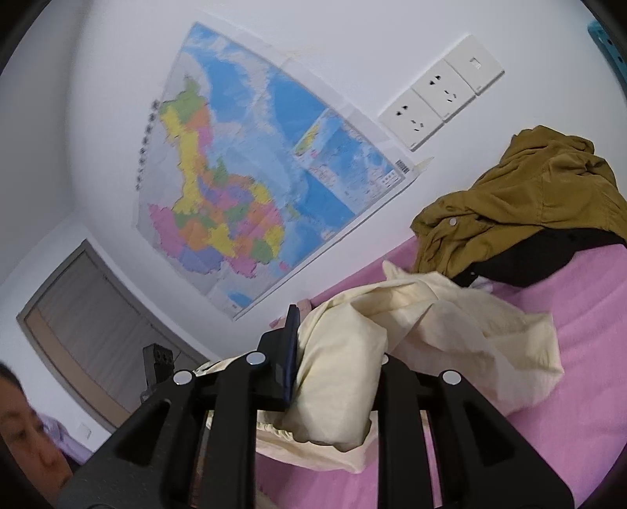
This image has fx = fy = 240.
Estimate how far from the lens the spot at pixel 428,251 is. Give it in centimeters. No need to be exact. Use a full sentence.
Answer:
From where the picture was taken, the spot at pixel 428,251 is about 35cm away.
How far away does the spot at pixel 117,299 sit from the point where this was shot (centimeters)? No need to be exact. Use a full sentence.
Answer:
The distance between the lens and the spot at pixel 117,299 is 128cm.
What's nearer the camera in this picture, the spot at pixel 227,323 or the spot at pixel 374,222? Use a full sentence.
Answer:
Comparing the spot at pixel 227,323 with the spot at pixel 374,222, the nearer to the camera is the spot at pixel 374,222.
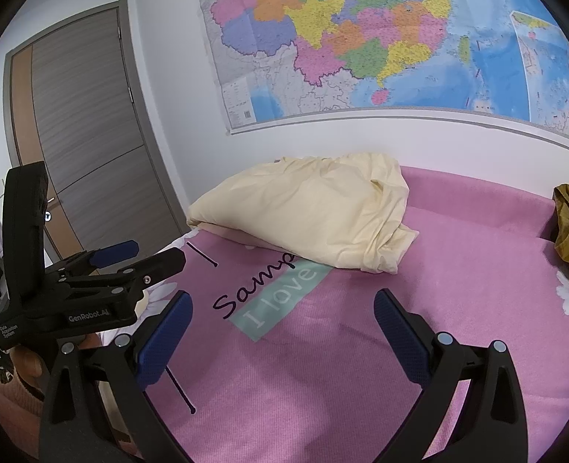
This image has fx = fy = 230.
Estimate how far from the lens the spot at pixel 372,389 is. Give it in centimeters. No need to be exact. Use a full sentence.
Answer:
From where the picture was taken, the spot at pixel 372,389 is about 13cm away.
How far away does the spot at pixel 451,315 sit from the point where this was shot (centimeters)? No need to be exact. Use a full sentence.
Answer:
The distance between the lens and the spot at pixel 451,315 is 15cm.
What's nearer the camera in this picture, the spot at pixel 359,266 or the spot at pixel 344,374? Use a full sentence.
Answer:
Comparing the spot at pixel 359,266 with the spot at pixel 344,374, the nearer to the camera is the spot at pixel 344,374.
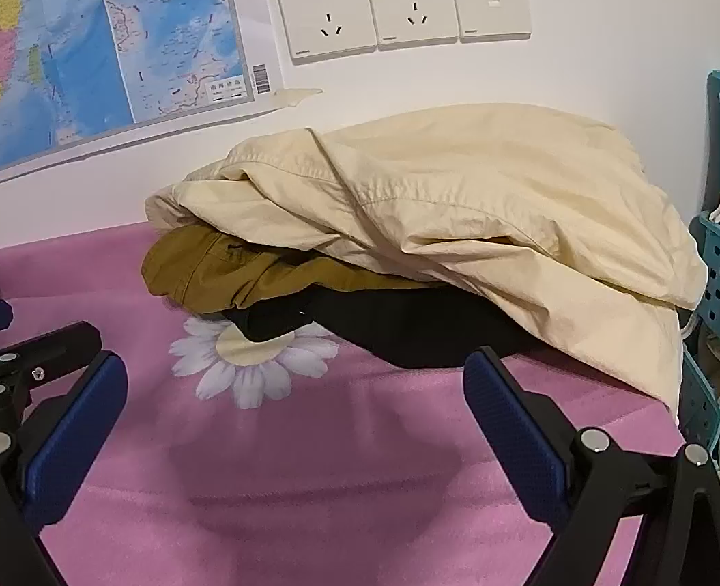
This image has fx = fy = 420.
Estimate how far from the lens the spot at pixel 607,335 is. Give it in centimeters. No need to be exact. Use a full sentence.
Answer:
From where the picture was taken, the spot at pixel 607,335 is about 21cm away.
How far away does the spot at pixel 408,246 sit from the point where this was shot (centimeters)? No need to be exact. Use a full sentence.
Answer:
The distance between the lens and the spot at pixel 408,246 is 24cm.
What's nearer the camera in this picture, the spot at pixel 513,74 or the spot at pixel 276,302? Use a full sentence.
Answer:
Comparing the spot at pixel 513,74 with the spot at pixel 276,302, the nearer to the camera is the spot at pixel 276,302.
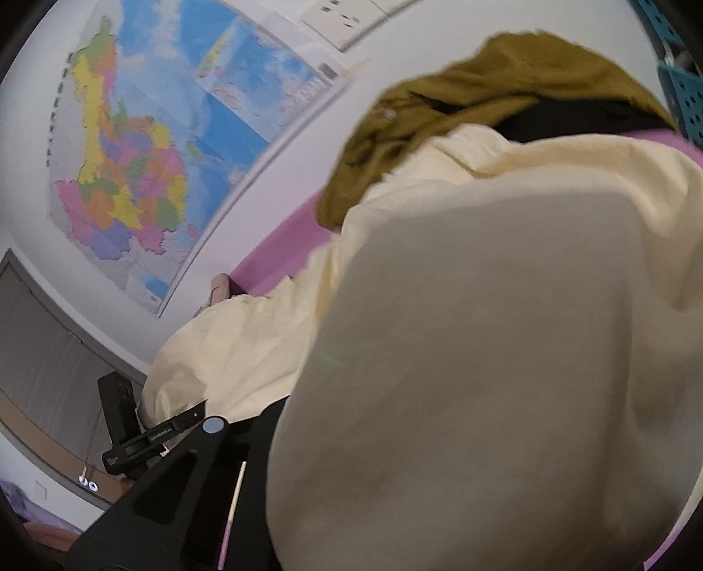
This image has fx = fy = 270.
Estimate how far from the lens the spot at pixel 161,286 is. Give it in centimeters. No need to be exact. Use a full sentence.
Answer:
From where the picture was taken, the spot at pixel 161,286 is about 71cm away.
How far away does the spot at pixel 259,254 sit from the point where this was shot (centimeters)? No need to be exact. Use a full sentence.
Answer:
The distance between the lens and the spot at pixel 259,254 is 53cm.
What's nearer the camera in this picture, the spot at pixel 204,76 or the spot at pixel 173,305? Use a full sentence.
Answer:
Comparing the spot at pixel 204,76 with the spot at pixel 173,305, the nearer to the camera is the spot at pixel 204,76.
